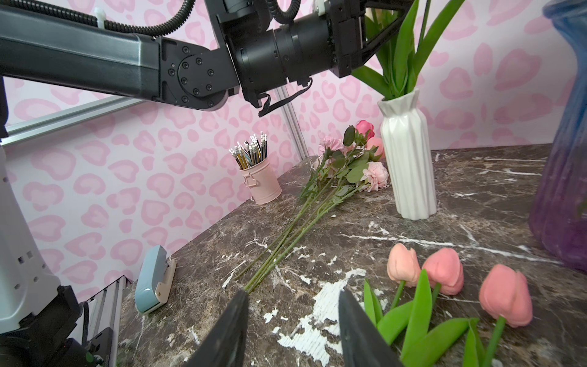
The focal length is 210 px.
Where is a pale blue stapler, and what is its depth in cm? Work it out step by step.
Position in the image: (154, 278)
Opposite edges: (146, 313), (162, 247)
Apparent size = sqrt((162 - 146)**2 + (313 - 247)**2) = 68 px
Real size ~ 13.7 cm
Distance from the camera = focal length * real size / apparent size = 210 * 13.7 / 68 = 42.3 cm
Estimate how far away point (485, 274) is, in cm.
22.7
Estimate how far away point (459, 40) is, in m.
0.41
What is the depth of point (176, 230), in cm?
65.5
